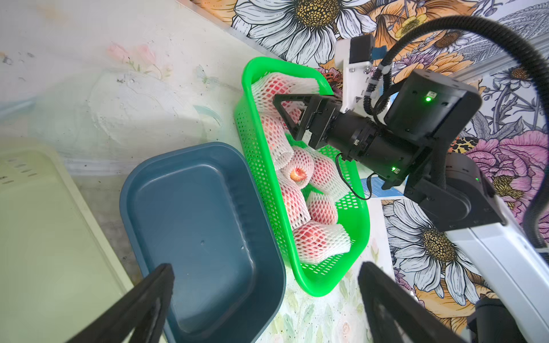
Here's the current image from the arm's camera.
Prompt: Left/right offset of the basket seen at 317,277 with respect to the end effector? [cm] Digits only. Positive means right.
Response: 7.8

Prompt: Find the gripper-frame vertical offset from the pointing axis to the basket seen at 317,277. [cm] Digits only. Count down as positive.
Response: 20.0

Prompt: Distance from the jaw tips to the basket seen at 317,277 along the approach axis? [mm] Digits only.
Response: 136

